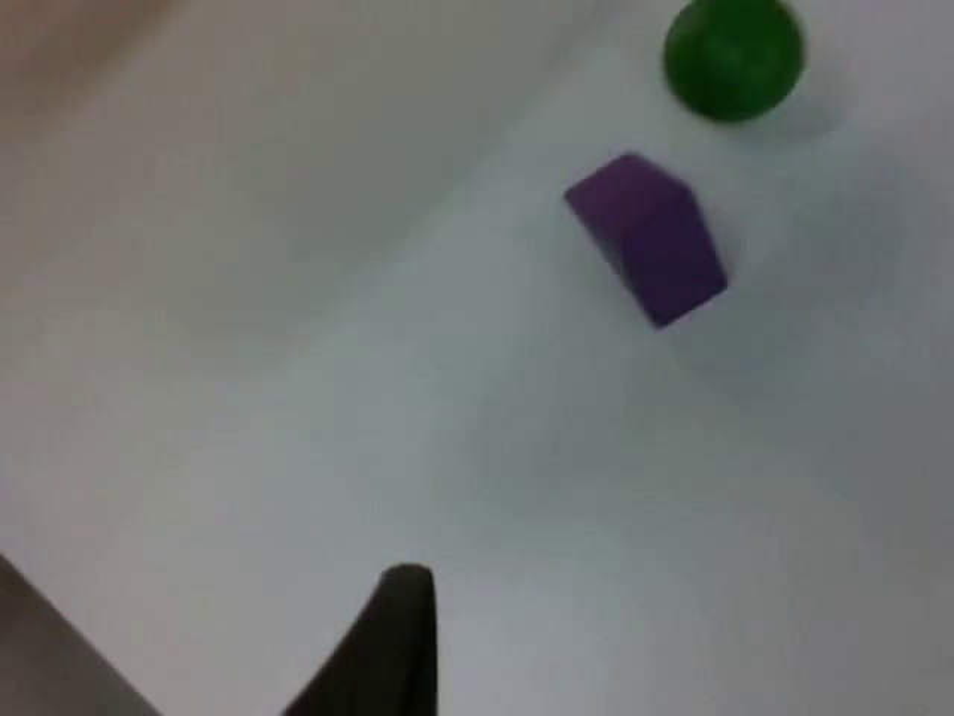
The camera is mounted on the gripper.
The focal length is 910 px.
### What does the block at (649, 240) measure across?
I'd say 0.032m.

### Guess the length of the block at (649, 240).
0.058m end to end.

